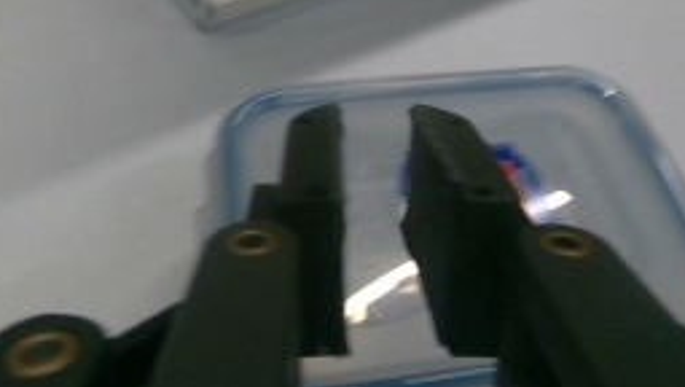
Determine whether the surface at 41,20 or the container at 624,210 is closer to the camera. I'd say the container at 624,210.
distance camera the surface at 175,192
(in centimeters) 20.0 cm, roughly.
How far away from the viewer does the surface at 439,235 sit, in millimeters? Close to 94 mm.
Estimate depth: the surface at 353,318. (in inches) It's 7.0 in away.
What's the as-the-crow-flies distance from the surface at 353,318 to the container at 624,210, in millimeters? That's roughly 107 mm.
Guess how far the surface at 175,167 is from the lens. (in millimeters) The surface at 175,167 sits about 205 mm away.
